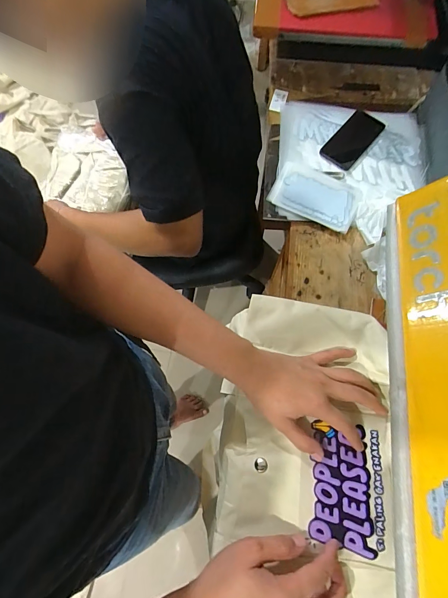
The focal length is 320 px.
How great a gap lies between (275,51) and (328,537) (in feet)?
3.089

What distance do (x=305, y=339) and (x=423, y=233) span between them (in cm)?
24.7

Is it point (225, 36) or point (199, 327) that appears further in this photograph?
point (225, 36)

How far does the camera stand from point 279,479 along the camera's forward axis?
0.355 m

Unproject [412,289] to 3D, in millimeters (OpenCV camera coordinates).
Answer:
(105, -5, 179)

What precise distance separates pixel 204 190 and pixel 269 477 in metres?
0.669

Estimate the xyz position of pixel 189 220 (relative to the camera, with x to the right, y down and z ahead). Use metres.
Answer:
(-0.060, -0.136, 0.553)

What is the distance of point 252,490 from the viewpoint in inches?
14.12

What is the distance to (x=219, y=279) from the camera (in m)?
1.073

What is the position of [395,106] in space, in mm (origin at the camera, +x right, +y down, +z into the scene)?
(410, -457, 762)

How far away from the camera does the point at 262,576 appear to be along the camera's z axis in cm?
28.9

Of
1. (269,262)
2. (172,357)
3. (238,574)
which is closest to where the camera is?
(238,574)

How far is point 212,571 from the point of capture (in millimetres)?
295

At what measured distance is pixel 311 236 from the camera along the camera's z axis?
0.631 metres

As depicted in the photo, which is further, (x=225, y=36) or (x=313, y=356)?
(x=225, y=36)

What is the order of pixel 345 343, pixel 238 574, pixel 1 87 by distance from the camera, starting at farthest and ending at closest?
pixel 1 87, pixel 345 343, pixel 238 574

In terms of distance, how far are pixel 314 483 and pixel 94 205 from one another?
0.707m

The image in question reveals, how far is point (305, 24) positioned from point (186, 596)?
3.113ft

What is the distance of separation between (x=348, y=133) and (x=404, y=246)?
61.0cm

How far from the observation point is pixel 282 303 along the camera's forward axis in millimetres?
437

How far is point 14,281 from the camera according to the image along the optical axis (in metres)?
0.258

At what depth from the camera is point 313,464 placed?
1.161ft
